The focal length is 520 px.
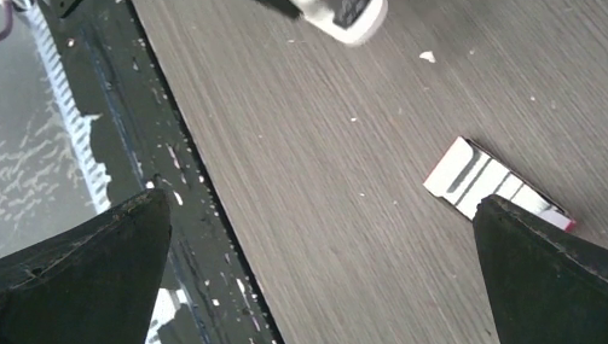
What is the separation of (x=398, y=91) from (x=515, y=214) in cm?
21.3

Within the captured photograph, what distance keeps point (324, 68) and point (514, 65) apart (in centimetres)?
12.6

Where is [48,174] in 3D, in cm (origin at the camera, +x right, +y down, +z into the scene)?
(-25.0, 0.2, 52.6)

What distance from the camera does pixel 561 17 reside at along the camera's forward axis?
271mm

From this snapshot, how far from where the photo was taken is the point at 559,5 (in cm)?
27.2

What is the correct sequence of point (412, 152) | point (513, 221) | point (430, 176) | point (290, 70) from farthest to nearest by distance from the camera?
point (290, 70), point (412, 152), point (430, 176), point (513, 221)

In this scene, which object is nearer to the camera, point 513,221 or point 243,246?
point 513,221

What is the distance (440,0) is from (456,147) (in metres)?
0.093

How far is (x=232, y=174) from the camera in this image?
40.0cm

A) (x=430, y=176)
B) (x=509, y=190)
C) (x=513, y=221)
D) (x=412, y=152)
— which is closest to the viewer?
(x=513, y=221)

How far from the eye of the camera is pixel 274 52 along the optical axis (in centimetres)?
37.8

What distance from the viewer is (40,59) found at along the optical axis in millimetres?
540

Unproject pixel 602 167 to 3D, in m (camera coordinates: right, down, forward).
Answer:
(0.154, -0.002, 0.261)

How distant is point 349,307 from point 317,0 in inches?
8.11

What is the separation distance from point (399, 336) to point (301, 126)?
0.498 ft

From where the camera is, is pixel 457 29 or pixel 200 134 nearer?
pixel 457 29

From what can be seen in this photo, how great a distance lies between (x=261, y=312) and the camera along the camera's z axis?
383mm

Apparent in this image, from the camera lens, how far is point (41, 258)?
97 millimetres

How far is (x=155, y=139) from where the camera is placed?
1.465 ft

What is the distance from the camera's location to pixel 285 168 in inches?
14.68

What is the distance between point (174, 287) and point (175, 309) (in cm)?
1.7

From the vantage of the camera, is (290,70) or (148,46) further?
(148,46)

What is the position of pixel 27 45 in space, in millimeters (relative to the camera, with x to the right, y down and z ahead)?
(-290, -134, 554)
